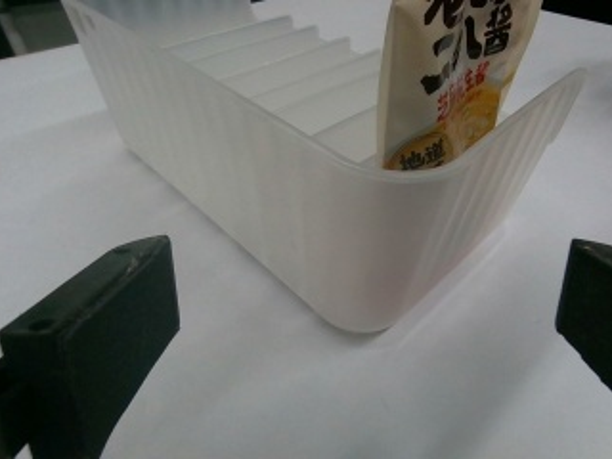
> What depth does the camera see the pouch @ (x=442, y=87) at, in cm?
About 13.2 cm
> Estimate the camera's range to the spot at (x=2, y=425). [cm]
About 5.6 cm
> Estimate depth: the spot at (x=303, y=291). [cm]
About 17.8 cm
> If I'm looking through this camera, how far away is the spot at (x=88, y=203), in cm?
About 23.9 cm
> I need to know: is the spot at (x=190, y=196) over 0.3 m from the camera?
Nope
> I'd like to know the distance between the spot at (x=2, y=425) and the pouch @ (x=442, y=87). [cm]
About 13.4 cm
